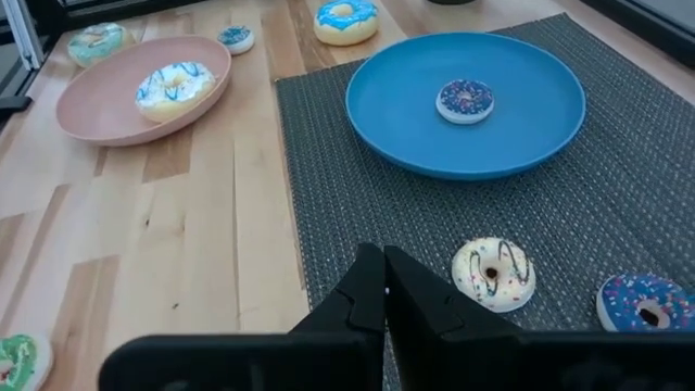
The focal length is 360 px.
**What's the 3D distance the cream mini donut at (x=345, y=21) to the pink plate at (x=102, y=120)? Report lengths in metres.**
Roughly 0.294 m in a straight line.

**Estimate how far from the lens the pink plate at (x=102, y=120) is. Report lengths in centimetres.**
Somewhere near 38.3 cm.

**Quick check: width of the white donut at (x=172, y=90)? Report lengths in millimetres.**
Somewhere near 78 mm.

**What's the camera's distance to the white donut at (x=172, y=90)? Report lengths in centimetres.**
The camera is 34.5 cm from the white donut at (x=172, y=90).

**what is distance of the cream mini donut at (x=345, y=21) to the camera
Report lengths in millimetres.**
Roughly 416 mm.

